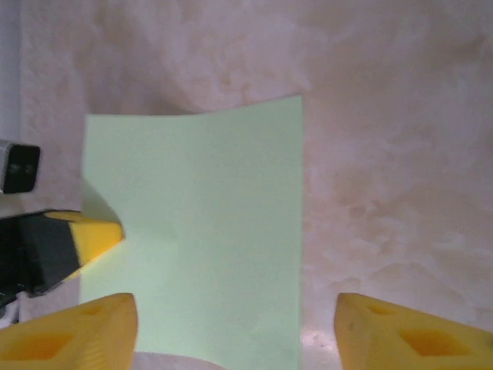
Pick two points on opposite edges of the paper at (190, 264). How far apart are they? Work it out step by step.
Physical size ≈ 20.1 cm
Endpoints: (189, 356), (194, 117)
Apparent size = sqrt((194 - 189)^2 + (356 - 117)^2) = 239 px
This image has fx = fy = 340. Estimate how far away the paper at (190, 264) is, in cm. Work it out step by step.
Distance from the camera = focal length * physical size / apparent size = 340 * 20.1 / 239 = 28.6 cm
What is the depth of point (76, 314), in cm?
7.7
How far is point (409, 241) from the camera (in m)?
0.165
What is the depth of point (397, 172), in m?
0.169
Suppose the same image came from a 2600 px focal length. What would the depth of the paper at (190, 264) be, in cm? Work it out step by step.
Distance from the camera = focal length * physical size / apparent size = 2600 * 20.1 / 239 = 218.7 cm
